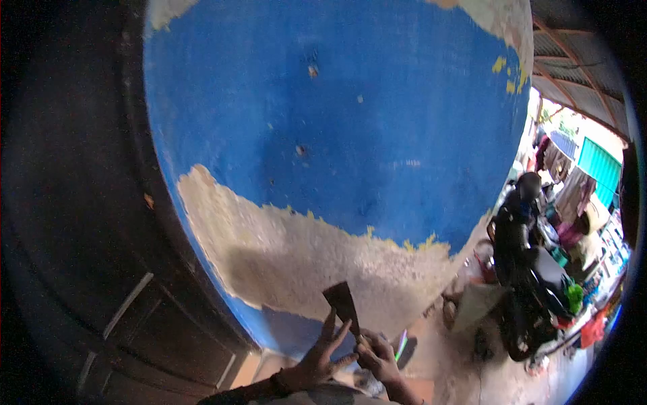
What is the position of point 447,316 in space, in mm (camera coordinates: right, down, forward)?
(1005, 941, 1193)

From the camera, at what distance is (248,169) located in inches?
11.87

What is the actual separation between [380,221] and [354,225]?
0.04 metres

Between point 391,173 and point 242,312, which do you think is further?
point 242,312

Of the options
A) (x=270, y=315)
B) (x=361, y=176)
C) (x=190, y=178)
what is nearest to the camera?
(x=361, y=176)

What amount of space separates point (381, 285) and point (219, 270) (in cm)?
45.6

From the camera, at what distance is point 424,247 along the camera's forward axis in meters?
0.29

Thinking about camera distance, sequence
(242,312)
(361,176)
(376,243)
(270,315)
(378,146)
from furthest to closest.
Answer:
(242,312), (270,315), (376,243), (361,176), (378,146)

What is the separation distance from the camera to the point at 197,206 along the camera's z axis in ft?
1.31

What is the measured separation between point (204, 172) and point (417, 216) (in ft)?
1.17

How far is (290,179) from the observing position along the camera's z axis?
0.29 meters

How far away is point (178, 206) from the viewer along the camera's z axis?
1.310ft

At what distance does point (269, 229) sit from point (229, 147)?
0.16 metres

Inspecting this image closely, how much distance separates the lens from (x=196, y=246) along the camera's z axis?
1.547 feet

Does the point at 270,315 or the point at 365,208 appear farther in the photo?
the point at 270,315

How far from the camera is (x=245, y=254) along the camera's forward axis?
1.459ft

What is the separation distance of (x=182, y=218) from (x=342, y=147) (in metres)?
0.41

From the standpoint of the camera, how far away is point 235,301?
2.146ft

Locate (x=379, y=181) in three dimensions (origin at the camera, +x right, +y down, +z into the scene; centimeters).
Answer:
(7.6, -1.8, 25.5)

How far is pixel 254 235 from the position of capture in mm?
387

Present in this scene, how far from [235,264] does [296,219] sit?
0.28 meters

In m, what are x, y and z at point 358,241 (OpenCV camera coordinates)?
(0.062, 0.073, 0.319)

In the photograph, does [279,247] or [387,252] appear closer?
[387,252]
